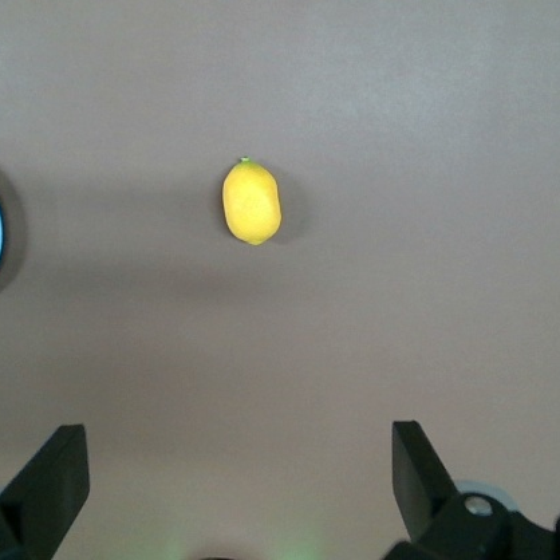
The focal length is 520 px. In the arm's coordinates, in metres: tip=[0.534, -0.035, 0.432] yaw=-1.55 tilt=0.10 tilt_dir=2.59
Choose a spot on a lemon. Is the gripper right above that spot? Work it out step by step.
Lemon: at (249, 192)
Spot straight below the gripper: (280, 222)
Offset right in the image ≈ -0.031 m
Offset up in the image ≈ 0.035 m
Image right, in the arm's axes = (cos(yaw), sin(yaw)) = (cos(-1.55), sin(-1.55)) = (0.021, -1.000)
Image up, in the arm's axes = (-sin(yaw), cos(yaw)) = (1.000, 0.021)
Move = offset right · image right + offset up · image up = -0.031 · (0.021, -1.000) + 0.035 · (1.000, 0.021) = (0.034, 0.032) m
Goal = tip + move = (0.534, -0.035) + (0.034, 0.032) = (0.568, -0.003) m
Distance to move = √(0.034² + 0.032²) = 0.047 m
Lined up (within 0.02 m)? 0.047 ≥ 0.02, so no
